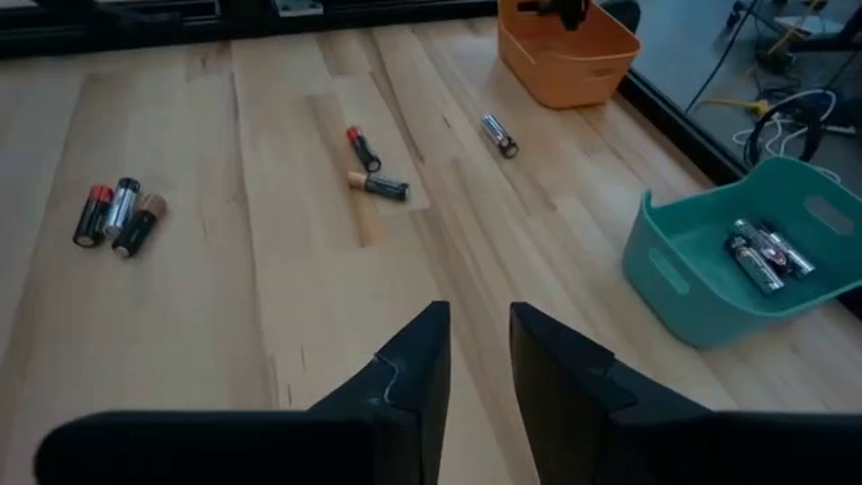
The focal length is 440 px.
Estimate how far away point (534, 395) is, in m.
0.09
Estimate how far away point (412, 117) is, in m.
0.42
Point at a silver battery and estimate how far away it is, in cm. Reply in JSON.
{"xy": [127, 190], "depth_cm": 31.5}
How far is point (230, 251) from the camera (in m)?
0.30
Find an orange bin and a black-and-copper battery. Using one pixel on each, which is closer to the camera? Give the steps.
Orange bin: pixel (570, 65), depth ~ 39.6 cm
Black-and-copper battery: pixel (88, 237), depth ~ 29.1 cm
Comparison: 29.1 < 39.6
Closer to the camera: black-and-copper battery
